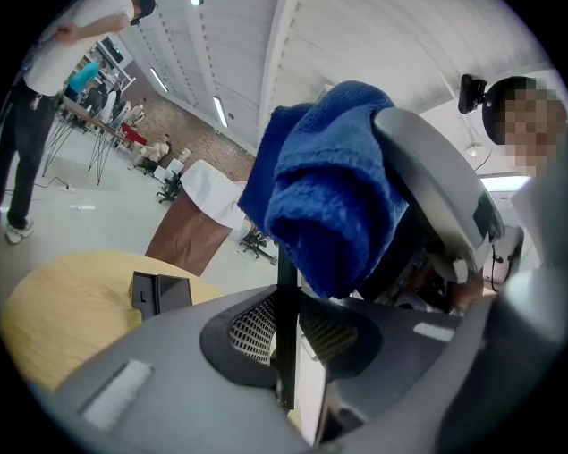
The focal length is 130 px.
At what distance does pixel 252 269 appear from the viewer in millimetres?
2827

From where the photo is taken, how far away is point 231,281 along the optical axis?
6.607ft

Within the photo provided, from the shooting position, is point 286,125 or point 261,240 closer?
point 286,125

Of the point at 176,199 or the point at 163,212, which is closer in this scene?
the point at 176,199

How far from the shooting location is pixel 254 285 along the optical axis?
2.414 meters

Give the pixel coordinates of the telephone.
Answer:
[163,295]

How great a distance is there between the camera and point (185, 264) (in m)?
0.749

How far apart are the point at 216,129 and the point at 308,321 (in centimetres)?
538.8

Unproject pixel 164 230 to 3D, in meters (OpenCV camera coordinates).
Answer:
(-0.710, 0.024, 0.650)

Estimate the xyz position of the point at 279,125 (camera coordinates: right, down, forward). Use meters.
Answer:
(-0.003, -0.058, 0.066)

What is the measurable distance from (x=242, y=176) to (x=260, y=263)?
2678 millimetres

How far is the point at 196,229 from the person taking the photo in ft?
2.387

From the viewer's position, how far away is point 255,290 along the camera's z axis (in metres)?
0.075

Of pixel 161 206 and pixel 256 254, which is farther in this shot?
pixel 256 254

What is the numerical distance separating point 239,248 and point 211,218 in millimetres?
2524

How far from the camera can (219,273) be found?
1985mm

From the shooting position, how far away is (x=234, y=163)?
12.789ft

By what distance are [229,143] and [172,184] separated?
2.471 metres
